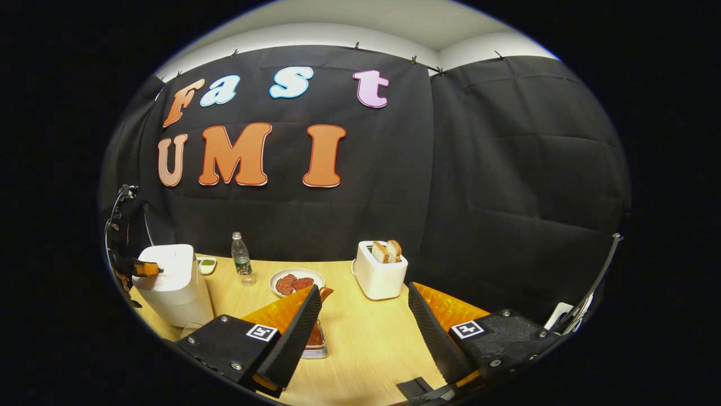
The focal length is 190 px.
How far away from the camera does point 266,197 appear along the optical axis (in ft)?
2.290

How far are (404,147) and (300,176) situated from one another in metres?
0.508

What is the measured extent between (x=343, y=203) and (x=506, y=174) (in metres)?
0.725

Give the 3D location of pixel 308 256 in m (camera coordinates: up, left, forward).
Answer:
(-0.269, 0.265, 0.813)

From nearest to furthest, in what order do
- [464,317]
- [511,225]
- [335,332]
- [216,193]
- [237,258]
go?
1. [464,317]
2. [335,332]
3. [237,258]
4. [511,225]
5. [216,193]

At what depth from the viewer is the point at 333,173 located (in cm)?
76.1

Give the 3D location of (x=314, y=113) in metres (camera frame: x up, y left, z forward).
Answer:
(0.460, 0.214, 0.667)

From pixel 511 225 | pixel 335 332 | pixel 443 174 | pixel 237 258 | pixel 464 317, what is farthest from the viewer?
pixel 443 174

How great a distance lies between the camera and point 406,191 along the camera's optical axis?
2.876 feet

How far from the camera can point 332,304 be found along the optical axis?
0.482 m

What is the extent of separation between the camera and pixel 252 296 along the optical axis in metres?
0.447

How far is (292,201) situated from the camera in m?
0.736

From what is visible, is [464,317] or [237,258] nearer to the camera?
[464,317]

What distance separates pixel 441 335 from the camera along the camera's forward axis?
0.206ft

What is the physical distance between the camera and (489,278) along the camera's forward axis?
0.573 metres

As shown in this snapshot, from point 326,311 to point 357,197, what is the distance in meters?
0.550

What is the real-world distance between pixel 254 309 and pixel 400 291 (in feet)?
1.555

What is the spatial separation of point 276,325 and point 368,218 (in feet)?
2.571

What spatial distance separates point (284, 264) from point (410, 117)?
1.007 metres

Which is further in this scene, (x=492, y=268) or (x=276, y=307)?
(x=492, y=268)

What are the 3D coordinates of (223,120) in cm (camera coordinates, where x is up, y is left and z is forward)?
(44.3, 63.4, 53.8)

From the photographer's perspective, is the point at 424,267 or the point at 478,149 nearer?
the point at 478,149

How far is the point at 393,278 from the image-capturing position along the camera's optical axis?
49.8cm
